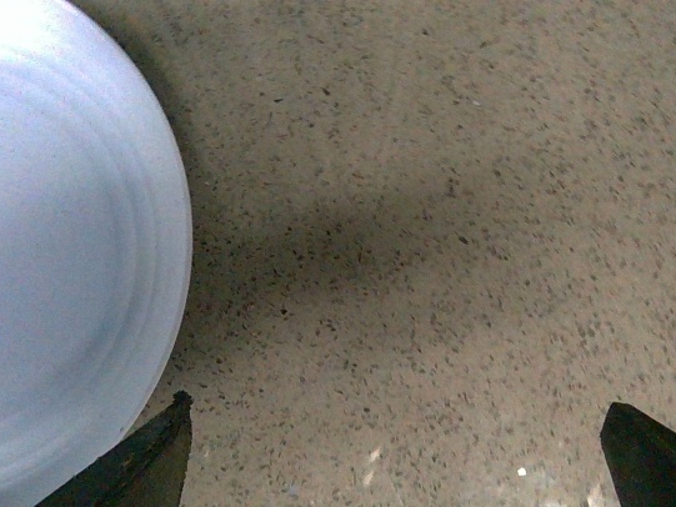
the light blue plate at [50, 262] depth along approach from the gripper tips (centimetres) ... 10.0
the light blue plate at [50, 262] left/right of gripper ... left
